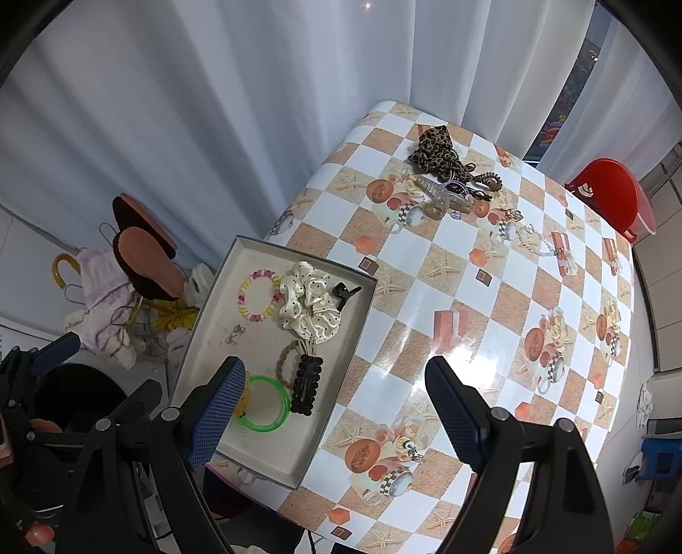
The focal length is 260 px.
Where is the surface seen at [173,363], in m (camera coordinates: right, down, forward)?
(-0.485, 0.219, 0.667)

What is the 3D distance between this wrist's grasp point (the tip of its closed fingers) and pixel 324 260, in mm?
221

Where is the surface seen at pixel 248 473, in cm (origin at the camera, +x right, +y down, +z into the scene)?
(-12.1, 25.8, 29.1)

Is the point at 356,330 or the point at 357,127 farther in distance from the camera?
the point at 357,127

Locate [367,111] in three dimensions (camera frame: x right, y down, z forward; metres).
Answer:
(0.079, -0.423, 0.511)

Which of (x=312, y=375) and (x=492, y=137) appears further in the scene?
(x=492, y=137)

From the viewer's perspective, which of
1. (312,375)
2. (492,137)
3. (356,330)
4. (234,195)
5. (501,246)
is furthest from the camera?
(234,195)

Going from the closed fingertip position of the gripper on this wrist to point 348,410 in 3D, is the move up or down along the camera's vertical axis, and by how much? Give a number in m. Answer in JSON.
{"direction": "down", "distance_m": 0.117}

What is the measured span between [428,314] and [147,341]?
3.449 feet

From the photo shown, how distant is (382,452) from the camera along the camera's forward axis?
29.2 centimetres

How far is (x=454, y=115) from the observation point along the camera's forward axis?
1.431 feet

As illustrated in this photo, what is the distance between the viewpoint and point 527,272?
34.6 cm

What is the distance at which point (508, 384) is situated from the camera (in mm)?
299

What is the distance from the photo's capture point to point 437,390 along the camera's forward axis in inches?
3.97

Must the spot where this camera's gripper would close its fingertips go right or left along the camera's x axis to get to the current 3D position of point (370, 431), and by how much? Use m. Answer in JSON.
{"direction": "right", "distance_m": 0.046}

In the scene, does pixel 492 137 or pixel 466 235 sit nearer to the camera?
pixel 466 235

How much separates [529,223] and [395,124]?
328 millimetres

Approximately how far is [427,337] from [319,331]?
0.14 meters

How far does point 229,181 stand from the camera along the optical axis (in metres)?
0.56

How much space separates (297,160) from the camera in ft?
1.64

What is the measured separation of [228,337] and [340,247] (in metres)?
0.20

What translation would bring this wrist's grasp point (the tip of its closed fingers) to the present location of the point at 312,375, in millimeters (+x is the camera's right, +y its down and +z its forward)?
(-27, 66, 177)

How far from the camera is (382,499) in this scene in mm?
269

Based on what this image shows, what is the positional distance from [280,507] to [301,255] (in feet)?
1.19

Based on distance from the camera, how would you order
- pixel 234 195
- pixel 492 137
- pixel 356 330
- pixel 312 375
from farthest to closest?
1. pixel 234 195
2. pixel 492 137
3. pixel 356 330
4. pixel 312 375

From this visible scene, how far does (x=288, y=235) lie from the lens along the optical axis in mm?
388

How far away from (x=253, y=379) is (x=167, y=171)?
0.43m
